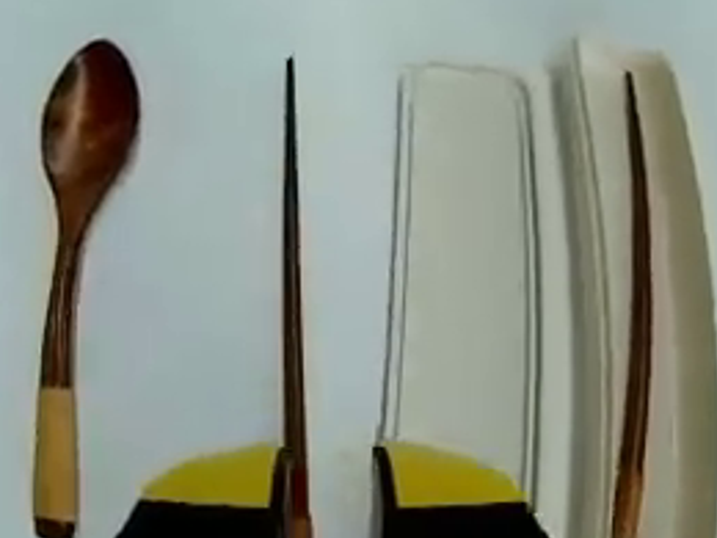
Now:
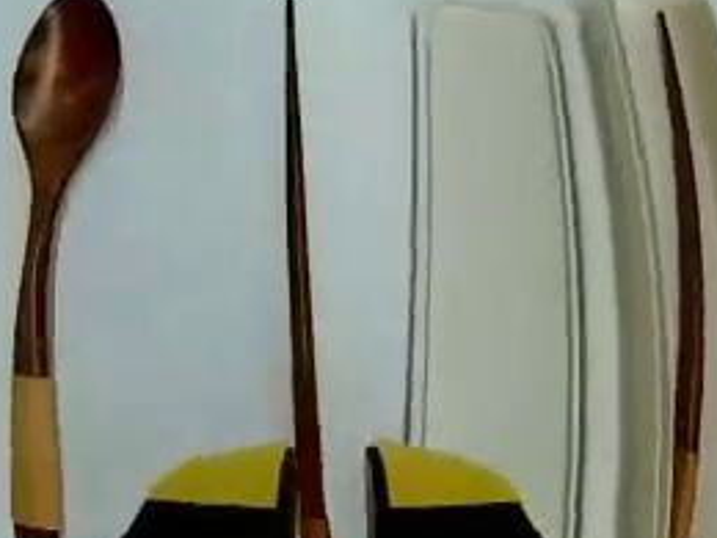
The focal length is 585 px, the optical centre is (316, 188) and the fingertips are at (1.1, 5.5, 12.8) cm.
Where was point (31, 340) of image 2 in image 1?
[57, 357]
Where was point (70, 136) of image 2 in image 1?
[92, 177]
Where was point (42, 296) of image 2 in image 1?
[67, 318]
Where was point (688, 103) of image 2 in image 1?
[648, 157]
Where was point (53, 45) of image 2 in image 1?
[79, 94]
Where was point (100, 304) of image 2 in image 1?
[119, 329]
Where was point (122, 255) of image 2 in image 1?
[138, 284]
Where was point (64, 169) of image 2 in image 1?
[88, 207]
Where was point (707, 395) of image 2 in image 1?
[653, 418]
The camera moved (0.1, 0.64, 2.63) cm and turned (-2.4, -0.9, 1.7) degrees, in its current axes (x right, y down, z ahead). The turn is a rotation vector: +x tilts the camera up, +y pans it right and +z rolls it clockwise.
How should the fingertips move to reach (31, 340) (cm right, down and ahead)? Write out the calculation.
Match in image 1: (57, 357)
Lens distortion: large, but it has little effect on this depth
With the camera's turn undone = (57, 357) rotated by (2.4, 0.9, -1.7) degrees = (75, 337)
Parallax in x = 75 - 31 = 44 px
Pixels from centre = 75 - 316 = -241 px
Depth = (focal length * move right - pixels from centre * move ahead) / parallax = (585 * 0.1 - (-241) * 2.63) / 44 = (58.5 - (-633.83)) / 44 = 692.33 / 44 = 15.7 cm
Right of the camera ~ -8.6 cm
Down from the camera ~ 4.6 cm
From the fingertips = (right, down, depth) - fingertips = (-8.6, 4.6, 15.7) - (1.1, 5.5, 12.8) = (-9.7, -0.9, 2.9) cm
Is that point where the fingertips would close? no
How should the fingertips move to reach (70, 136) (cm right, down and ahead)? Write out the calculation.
Match in image 1: (92, 177)
Lens distortion: too large to triangulate
Depth by eye ~ 17.2 cm
Right of the camera ~ -7.8 cm
Down from the camera ~ -1.6 cm
From the fingertips = (right, down, depth) - fingertips = (-7.8, -1.6, 17.2) - (1.1, 5.5, 12.8) = (-8.9, -7.1, 4.4) cm
Is that point where the fingertips would close? no
